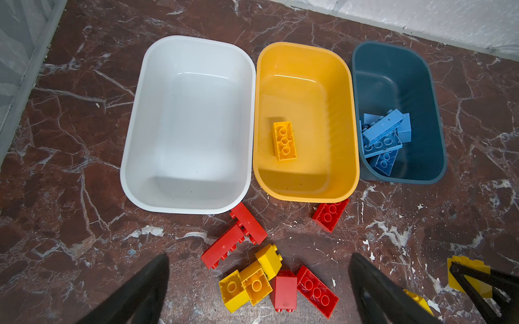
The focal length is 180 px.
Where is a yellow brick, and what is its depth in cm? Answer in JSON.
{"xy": [235, 296], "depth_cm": 24.7}
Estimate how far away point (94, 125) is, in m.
0.295
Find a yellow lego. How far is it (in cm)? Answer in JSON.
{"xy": [269, 259], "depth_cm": 26.4}
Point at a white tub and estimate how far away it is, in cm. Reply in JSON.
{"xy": [186, 168], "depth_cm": 30.0}
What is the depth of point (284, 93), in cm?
35.5
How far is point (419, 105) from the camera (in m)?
0.354
